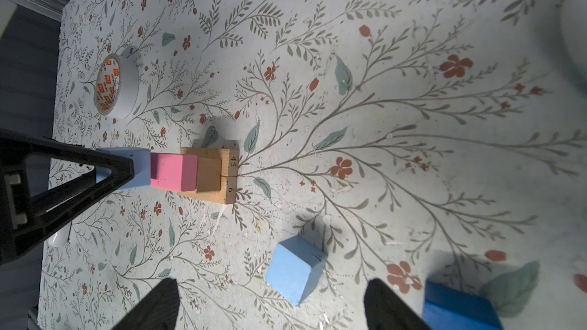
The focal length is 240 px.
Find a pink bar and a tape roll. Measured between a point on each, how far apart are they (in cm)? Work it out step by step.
Pink bar: pixel (172, 167), depth ≈ 19.6 cm
Tape roll: pixel (121, 87), depth ≈ 33.7 cm
Offset across the image ≈ 16.6 cm
Depth offset = 33.7 - 19.6 = 14.1 cm
Distance = sqrt(offset across the image^2 + depth offset^2) = sqrt(16.6^2 + 14.1^2) = 21.8 cm
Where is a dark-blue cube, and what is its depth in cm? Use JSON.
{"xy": [460, 315], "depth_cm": 11.2}
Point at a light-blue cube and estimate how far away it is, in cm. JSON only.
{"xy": [299, 261], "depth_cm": 15.9}
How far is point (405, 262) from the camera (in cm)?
15.1
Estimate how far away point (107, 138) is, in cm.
40.1
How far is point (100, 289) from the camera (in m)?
0.379
